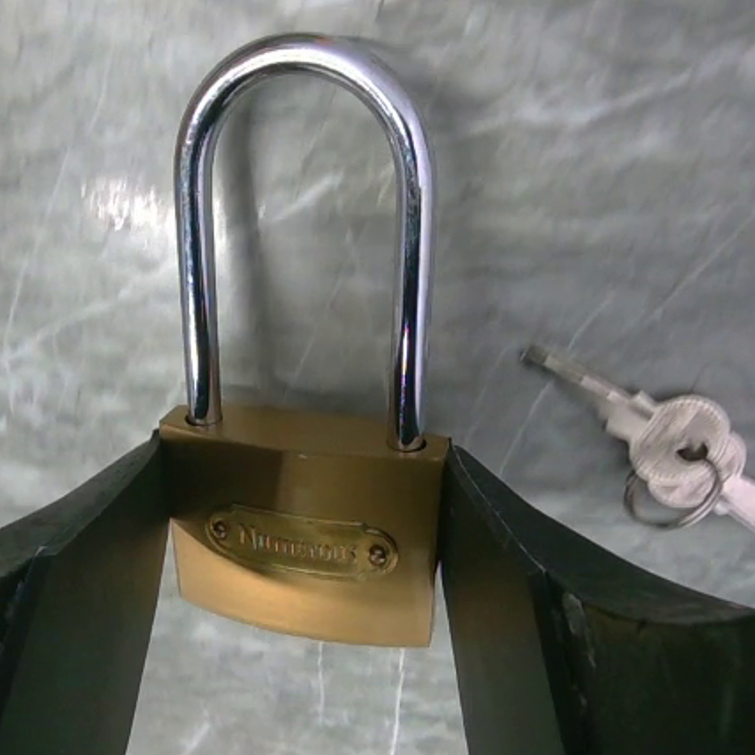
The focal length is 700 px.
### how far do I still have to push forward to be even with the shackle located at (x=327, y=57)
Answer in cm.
2.4 cm

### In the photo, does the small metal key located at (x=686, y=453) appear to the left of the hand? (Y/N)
N

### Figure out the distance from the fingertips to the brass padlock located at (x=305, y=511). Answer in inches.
0.7 in

